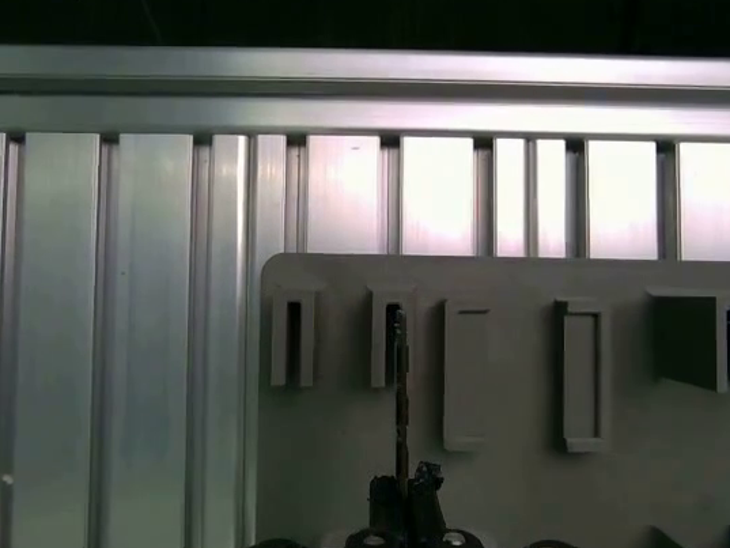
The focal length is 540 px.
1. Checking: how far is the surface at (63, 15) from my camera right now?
The surface at (63, 15) has a depth from the camera of 99.2 centimeters.
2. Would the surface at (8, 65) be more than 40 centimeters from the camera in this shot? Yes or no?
No
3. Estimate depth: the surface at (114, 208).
From the lens, the surface at (114, 208) is about 22.5 centimeters away.
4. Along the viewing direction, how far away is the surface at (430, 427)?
The camera sees the surface at (430, 427) at a depth of 21.7 centimeters.
